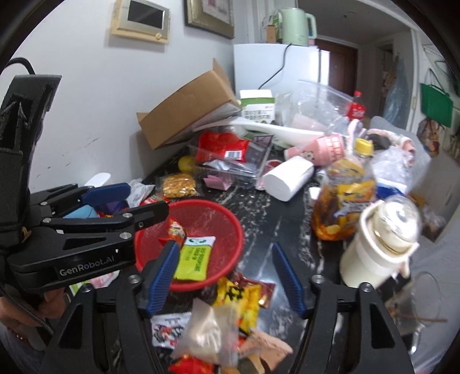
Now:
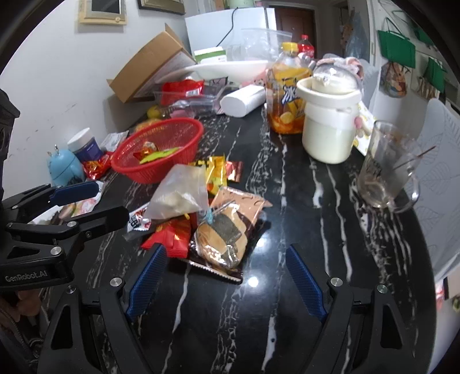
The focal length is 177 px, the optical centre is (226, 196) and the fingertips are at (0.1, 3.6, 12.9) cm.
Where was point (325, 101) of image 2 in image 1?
[380, 259]
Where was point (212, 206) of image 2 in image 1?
[240, 351]
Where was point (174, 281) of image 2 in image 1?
out of view
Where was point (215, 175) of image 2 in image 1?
[246, 308]
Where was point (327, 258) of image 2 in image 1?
out of view
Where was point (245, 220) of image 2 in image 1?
[265, 364]
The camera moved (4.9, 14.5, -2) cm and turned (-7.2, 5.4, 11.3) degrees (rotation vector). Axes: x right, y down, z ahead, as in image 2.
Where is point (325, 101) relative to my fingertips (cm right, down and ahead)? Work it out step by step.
Match in image 1: (380, 259)
Lens distortion: too large to triangulate
Estimated depth ≈ 18.0 cm
Right of the camera ≈ 12.9 cm
Down from the camera ≈ -12.4 cm
From the fingertips = (right, down, depth) - fingertips = (12.9, -12.4, 18.0) - (0.1, 3.6, 12.9) = (12.8, -16.0, 5.1) cm
Would closing now pinch that exact spot? no
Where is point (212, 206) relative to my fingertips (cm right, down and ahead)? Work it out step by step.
Match in image 1: (240, 351)
Lens distortion: too large to triangulate
Estimated depth ≈ 19.1 cm
Right of the camera = (x - centre x) * depth / focal length = (212 - 226) * 19.1 / 177 = -1.5 cm
Down from the camera = (y - centre y) * depth / focal length = (206 - 196) * 19.1 / 177 = 1.1 cm
From the fingertips = (right, down, depth) - fingertips = (-1.5, 1.1, 19.1) - (0.1, 3.6, 12.9) = (-1.6, -2.5, 6.2) cm
Would closing now pinch that exact spot? no
